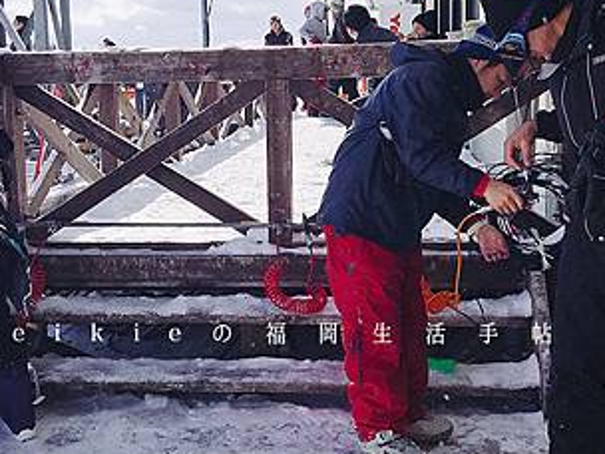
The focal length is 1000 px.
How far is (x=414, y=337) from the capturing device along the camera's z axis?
3789 millimetres

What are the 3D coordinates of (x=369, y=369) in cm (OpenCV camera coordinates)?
(24, 51, 357)

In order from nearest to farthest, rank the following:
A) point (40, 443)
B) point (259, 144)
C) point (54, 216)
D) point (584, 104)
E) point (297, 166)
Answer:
point (584, 104) → point (40, 443) → point (54, 216) → point (297, 166) → point (259, 144)

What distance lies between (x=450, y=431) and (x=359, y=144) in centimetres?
113

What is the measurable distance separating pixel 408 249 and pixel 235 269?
1002 millimetres

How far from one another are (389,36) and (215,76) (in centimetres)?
314

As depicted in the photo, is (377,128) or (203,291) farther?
(203,291)

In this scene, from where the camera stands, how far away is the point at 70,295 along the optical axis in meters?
4.55

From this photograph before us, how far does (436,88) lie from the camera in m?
3.30

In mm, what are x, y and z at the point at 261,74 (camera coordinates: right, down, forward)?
(-176, -654, 4251)

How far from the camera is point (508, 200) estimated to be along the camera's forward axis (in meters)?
3.10

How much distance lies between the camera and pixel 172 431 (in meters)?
3.89

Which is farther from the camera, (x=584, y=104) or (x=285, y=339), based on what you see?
(x=285, y=339)

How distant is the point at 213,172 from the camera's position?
7863 mm

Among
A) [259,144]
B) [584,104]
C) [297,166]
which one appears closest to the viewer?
[584,104]

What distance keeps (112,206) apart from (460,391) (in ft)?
9.08

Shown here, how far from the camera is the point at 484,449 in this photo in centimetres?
370

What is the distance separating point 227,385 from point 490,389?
1061 mm

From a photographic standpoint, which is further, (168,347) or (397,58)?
(168,347)

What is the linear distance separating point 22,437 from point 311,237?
147cm

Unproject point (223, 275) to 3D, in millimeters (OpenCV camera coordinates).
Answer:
(-345, 213, 4350)

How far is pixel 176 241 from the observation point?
4.50 meters

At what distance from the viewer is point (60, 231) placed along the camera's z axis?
489cm
